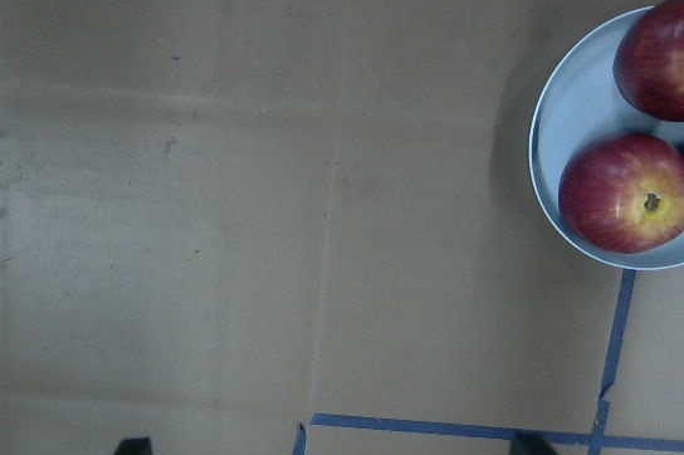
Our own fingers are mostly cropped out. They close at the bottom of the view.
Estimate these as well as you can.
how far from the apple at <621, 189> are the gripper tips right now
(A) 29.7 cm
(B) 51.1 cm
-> (A)
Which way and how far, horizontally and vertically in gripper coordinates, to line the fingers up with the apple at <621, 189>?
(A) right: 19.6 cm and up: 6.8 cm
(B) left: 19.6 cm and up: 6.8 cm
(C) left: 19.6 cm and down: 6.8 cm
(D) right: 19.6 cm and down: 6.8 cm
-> (A)
